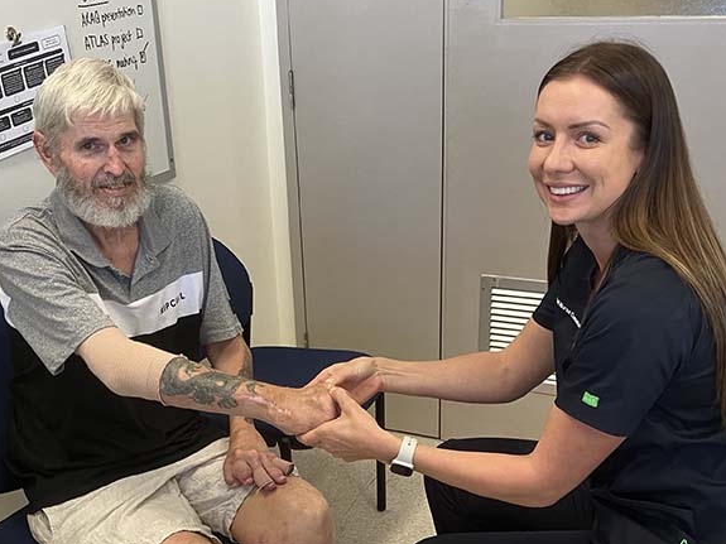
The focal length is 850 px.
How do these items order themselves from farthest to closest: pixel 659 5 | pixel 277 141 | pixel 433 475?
pixel 277 141 → pixel 659 5 → pixel 433 475

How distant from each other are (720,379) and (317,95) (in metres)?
1.63

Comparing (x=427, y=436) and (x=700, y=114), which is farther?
(x=427, y=436)

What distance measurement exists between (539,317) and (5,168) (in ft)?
3.75

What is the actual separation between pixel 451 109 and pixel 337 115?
357 mm

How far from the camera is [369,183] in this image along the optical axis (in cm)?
258

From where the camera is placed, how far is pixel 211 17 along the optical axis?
2409 mm

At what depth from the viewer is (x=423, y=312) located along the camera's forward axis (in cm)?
265

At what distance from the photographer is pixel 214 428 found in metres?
1.80

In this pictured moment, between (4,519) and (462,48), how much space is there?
1613 mm

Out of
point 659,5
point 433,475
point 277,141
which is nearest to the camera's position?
point 433,475

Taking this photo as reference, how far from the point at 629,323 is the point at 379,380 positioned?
26.9 inches

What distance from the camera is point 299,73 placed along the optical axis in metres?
2.57

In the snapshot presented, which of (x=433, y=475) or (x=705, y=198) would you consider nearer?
(x=433, y=475)

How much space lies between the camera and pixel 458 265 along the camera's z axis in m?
2.56

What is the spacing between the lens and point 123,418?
1633mm

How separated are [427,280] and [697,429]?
4.55 ft

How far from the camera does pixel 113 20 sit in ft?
6.70

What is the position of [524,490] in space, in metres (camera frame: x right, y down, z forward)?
(0.25, 0.34, 1.33)

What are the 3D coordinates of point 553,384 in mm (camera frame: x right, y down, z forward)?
(589, 347, 2620)

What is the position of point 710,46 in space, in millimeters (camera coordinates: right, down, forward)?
(862, -561, 2106)

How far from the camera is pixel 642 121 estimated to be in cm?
127

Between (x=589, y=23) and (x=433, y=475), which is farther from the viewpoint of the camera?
(x=589, y=23)
